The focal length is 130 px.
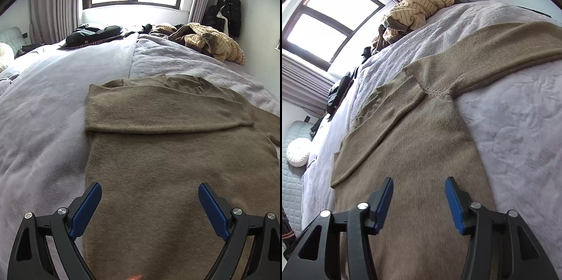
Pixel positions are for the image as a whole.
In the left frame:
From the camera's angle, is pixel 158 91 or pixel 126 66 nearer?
pixel 158 91

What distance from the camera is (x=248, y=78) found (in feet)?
1.368

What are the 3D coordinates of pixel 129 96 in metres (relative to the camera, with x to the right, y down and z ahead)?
(-0.023, -0.090, 0.262)

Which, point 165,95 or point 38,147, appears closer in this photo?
point 38,147

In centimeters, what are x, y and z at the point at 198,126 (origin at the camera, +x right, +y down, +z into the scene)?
(10.5, -2.4, 22.5)

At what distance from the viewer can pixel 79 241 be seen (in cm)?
11.5

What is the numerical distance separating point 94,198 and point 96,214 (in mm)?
57

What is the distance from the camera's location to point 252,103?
1.061ft

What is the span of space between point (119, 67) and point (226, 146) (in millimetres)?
365

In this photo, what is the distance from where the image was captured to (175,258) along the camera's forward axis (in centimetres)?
10.0

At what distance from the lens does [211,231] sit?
0.119m

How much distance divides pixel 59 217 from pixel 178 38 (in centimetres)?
90.3

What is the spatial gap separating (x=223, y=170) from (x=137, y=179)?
0.132m

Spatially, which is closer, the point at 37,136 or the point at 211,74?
the point at 37,136

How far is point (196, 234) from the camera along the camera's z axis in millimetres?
119

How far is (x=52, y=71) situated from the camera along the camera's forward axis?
1.073 feet

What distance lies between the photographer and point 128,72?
35.0cm

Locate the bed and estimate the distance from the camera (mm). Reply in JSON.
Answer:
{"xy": [40, 129], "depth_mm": 206}
